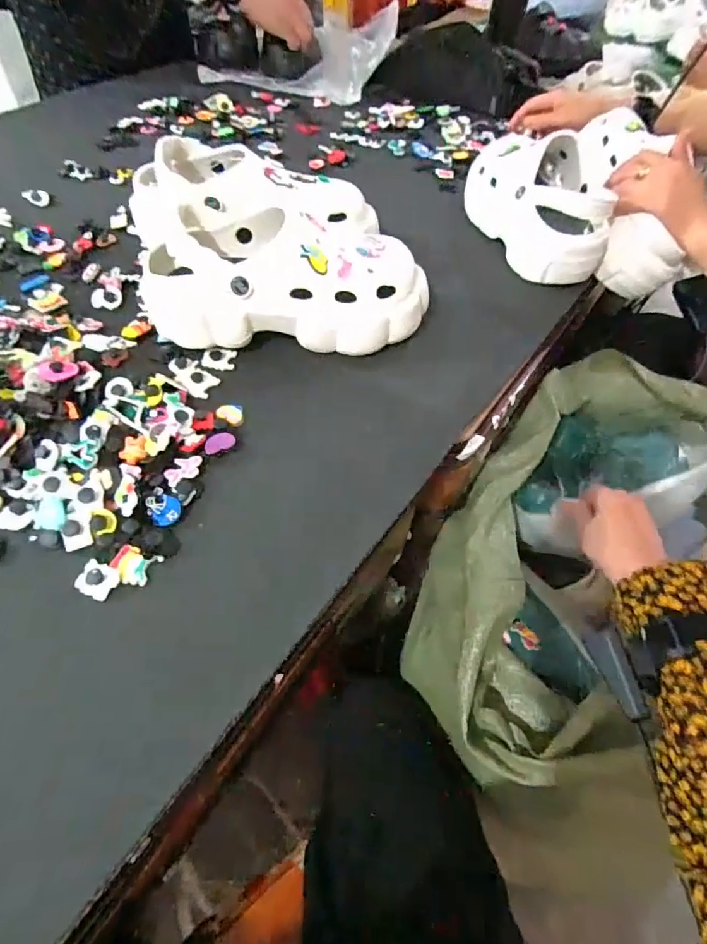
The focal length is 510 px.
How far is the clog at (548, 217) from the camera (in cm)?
63.2
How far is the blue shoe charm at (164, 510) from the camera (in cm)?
37.4
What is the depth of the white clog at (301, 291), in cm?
49.0
